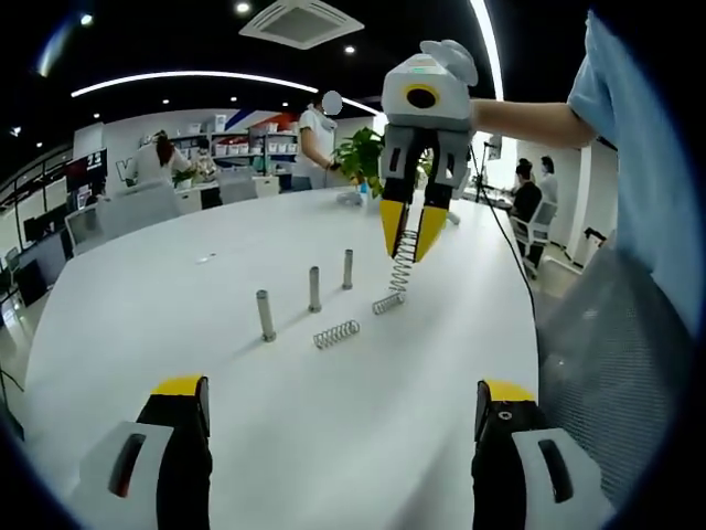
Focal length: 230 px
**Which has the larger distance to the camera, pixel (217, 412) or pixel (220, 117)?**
pixel (220, 117)

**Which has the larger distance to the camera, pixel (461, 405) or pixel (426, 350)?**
pixel (426, 350)

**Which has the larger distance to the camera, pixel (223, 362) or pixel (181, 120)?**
pixel (181, 120)

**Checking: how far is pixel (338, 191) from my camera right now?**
around 55.4 inches

